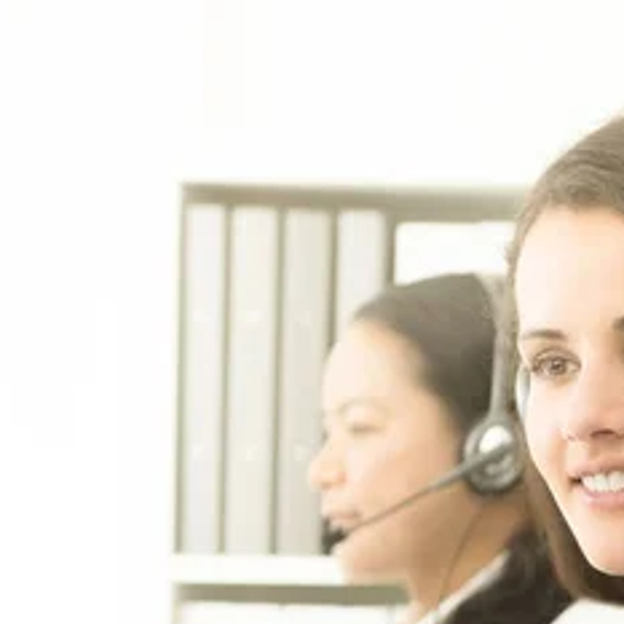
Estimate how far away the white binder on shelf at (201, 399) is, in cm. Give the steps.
Opposite edges: (205, 203), (199, 553)
Real size ~ 29.3 cm
Size in pixels = sqrt((205 - 199)**2 + (553 - 203)**2) = 350 px
Focal length ~ 3570 px
Distance from the camera = focal length * real size / size in pixels = 3570 * 29.3 / 350 = 298.9 cm
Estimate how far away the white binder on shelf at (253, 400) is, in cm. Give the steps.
Opposite edges: (255, 205), (246, 553)
Real size ~ 29.1 cm
Size in pixels = sqrt((255 - 246)**2 + (553 - 205)**2) = 348 px
Distance from the camera = focal length * real size / size in pixels = 3570 * 29.1 / 348 = 298.5 cm
